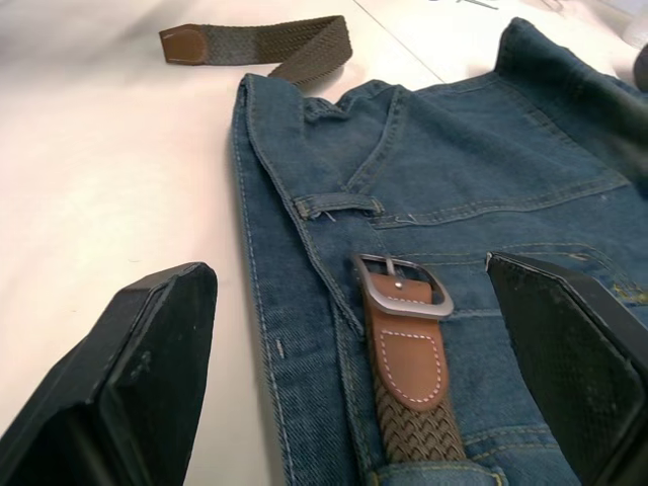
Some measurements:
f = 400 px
(1) Is it point column 398, row 245 or the buckle near column 402, row 287 that's closer to the camera?
Solution: the buckle near column 402, row 287
(2) Can you tell how far point column 281, row 383 is from the camera, in centimeters? No need to be exact.
Solution: 15 centimeters
(3) How do point column 170, row 306 and point column 410, row 251 compare, which is closer to the camera?
Solution: point column 170, row 306
(4) How far away does point column 423, row 177 sit from the point where this was shot, in centimeters? No need to be exact.
Solution: 26 centimeters
